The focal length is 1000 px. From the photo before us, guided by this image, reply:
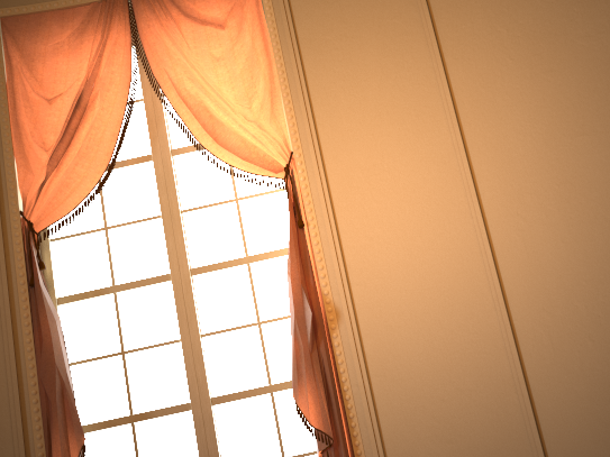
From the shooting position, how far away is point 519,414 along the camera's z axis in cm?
394

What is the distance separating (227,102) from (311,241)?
83 centimetres

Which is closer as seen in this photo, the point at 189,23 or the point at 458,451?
the point at 458,451

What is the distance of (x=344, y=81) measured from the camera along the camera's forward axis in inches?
180

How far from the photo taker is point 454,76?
4.32 m

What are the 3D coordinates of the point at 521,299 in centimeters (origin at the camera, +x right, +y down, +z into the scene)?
(88, 29, 400)

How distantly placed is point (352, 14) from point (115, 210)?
149 cm

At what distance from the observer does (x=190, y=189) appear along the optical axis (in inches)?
193

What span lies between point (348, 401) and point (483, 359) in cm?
61

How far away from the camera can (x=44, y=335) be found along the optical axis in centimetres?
439

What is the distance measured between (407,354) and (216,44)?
5.91 feet

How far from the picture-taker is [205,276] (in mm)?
4764

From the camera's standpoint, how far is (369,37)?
4.56 meters

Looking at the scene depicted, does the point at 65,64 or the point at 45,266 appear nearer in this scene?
the point at 45,266

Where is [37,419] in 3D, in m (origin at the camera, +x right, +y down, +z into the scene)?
(-1.16, 0.83, 4.39)

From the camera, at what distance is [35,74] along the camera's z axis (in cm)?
492

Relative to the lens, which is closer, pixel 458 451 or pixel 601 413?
pixel 601 413

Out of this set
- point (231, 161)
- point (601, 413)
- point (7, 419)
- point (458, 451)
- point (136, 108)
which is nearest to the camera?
point (601, 413)

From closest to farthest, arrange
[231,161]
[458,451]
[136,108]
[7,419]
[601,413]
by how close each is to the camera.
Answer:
[601,413] < [458,451] < [7,419] < [231,161] < [136,108]

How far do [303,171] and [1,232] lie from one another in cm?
142

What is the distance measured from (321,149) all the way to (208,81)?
27.8 inches

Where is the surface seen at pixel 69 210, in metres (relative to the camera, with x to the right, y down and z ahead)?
(-1.10, -0.09, 4.71)

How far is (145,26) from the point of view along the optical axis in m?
4.92
